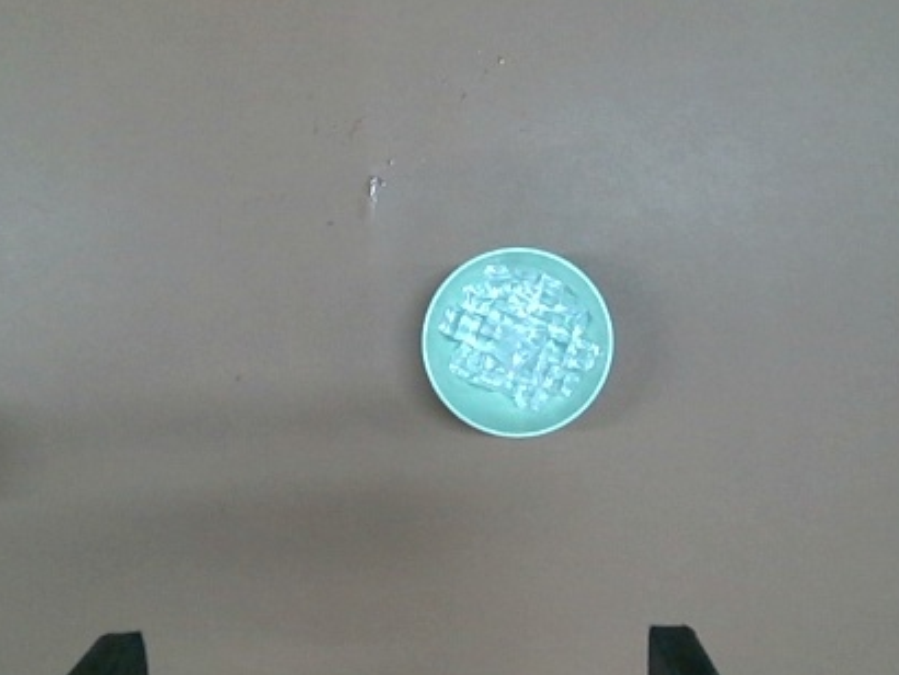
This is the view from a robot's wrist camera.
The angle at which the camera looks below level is 84°.
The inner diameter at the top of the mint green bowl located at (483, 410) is 5.0 inches.
